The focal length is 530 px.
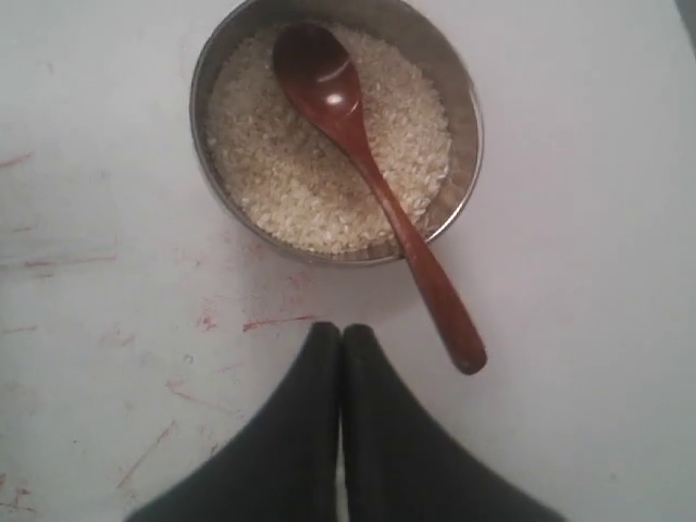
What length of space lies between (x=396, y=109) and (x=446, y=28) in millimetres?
113

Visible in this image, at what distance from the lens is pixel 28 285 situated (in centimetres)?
25.8

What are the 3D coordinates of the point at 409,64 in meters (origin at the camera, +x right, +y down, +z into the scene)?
(0.033, -0.090, 0.279)

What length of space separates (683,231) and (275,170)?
0.948ft

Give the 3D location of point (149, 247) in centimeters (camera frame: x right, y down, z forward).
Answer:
(-10.1, 0.5, 27.6)

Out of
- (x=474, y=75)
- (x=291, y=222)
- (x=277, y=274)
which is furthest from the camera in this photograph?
(x=474, y=75)

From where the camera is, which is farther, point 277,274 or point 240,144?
point 277,274

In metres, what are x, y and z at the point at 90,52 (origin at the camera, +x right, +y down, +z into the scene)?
(-0.136, -0.098, 0.288)

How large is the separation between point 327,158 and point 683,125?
0.937ft

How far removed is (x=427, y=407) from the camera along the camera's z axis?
0.30m

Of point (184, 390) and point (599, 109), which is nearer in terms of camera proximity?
point (184, 390)

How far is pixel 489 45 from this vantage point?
14.17 inches

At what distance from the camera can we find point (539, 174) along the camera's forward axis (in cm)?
34.8

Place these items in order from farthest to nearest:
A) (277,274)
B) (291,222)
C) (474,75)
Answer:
(474,75) → (277,274) → (291,222)

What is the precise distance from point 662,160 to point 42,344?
39.7 centimetres

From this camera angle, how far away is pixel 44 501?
0.24 m

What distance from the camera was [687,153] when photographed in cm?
38.4

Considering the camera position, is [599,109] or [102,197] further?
[599,109]

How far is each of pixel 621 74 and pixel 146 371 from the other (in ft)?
1.20

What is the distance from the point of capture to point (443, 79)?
27.4 cm

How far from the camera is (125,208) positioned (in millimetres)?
277

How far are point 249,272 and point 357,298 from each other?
2.41 inches

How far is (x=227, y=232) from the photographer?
28.8 centimetres
